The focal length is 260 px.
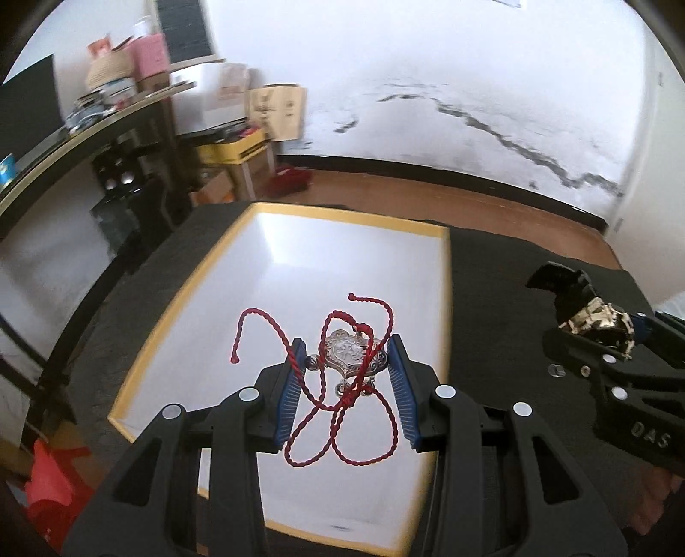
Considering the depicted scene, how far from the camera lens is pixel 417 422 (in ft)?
0.23

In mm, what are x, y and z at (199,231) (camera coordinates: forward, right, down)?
(472, -292, -94)

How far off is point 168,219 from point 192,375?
94.3 cm

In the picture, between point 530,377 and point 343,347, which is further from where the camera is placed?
point 530,377

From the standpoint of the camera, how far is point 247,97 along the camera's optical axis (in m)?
1.21

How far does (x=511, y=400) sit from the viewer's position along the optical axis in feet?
0.79

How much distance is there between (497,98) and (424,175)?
697 millimetres

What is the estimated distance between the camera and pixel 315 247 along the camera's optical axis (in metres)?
0.36

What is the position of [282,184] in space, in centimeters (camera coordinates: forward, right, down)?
(140.0, -34.2, -52.7)

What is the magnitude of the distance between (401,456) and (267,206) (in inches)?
13.17

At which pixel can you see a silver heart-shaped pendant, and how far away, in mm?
(348,355), 119 mm

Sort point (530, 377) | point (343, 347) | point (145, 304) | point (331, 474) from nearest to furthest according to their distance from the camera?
1. point (343, 347)
2. point (331, 474)
3. point (530, 377)
4. point (145, 304)

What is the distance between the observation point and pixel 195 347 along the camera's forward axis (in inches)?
10.06

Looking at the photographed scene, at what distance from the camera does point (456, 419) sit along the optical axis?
0.06 metres

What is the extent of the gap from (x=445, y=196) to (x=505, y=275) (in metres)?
1.19

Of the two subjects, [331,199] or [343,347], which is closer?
[343,347]

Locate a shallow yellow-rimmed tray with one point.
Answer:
[180, 294]

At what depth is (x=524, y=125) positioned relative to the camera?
105.9cm

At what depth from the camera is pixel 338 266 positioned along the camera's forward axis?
1.223 ft
